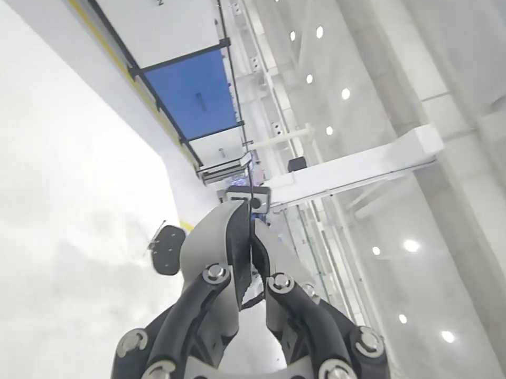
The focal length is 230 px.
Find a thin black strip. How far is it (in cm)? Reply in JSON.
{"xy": [223, 42], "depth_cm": 191.8}
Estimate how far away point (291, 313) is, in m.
0.079
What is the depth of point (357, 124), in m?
3.745
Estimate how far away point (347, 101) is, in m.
3.839
